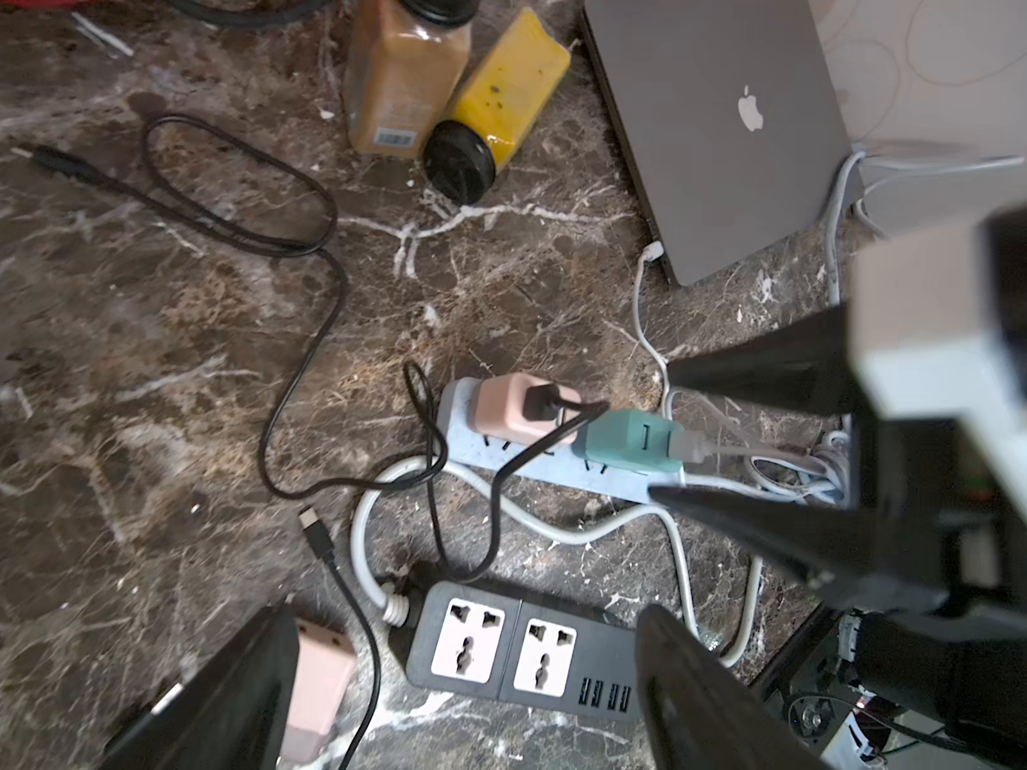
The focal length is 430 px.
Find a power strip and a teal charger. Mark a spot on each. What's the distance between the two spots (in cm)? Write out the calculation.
Power strip: at (490, 645), depth ≈ 22.6 cm
Teal charger: at (627, 437), depth ≈ 21.9 cm
Difference across the image ≈ 12.4 cm
Depth difference = 22.6 - 21.9 = 0.7 cm
Distance = √(difference across the image² + depth difference²) = √(12.4² + 0.7²) = 12.4 cm
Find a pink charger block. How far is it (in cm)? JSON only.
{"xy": [498, 421], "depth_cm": 19.9}
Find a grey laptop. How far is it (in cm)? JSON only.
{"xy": [712, 73], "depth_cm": 36.6}
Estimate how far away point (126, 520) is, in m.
0.20
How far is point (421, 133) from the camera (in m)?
0.24
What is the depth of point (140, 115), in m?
0.21
